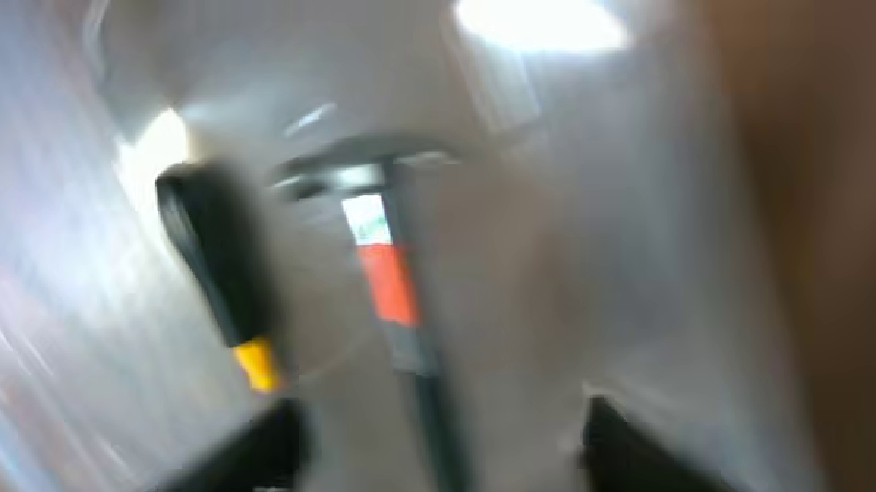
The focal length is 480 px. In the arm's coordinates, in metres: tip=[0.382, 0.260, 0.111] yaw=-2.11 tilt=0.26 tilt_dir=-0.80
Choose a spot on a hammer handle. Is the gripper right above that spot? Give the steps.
Hammer handle: at (403, 330)
Going straight down, the gripper lands at: (417, 291)
Offset right in the picture ≈ -0.006 m
Offset up in the picture ≈ -0.019 m
Picture right, in the arm's axes = (cos(yaw), sin(yaw)) = (cos(-2.11), sin(-2.11)) = (-0.513, -0.858)
Picture up, in the arm's axes = (-sin(yaw), cos(yaw)) = (0.858, -0.513)
Move = offset right × picture right + offset up × picture up = -0.006 × (-0.513, -0.858) + (-0.019) × (0.858, -0.513) = (-0.013, 0.015) m
Target = tip + move = (0.382, 0.260) + (-0.013, 0.015) = (0.369, 0.275) m
Distance to move = √((-0.013)² + 0.015²) = 0.01985 m
Lined up (within 0.02 m)? 0.01985 < 0.02, so yes
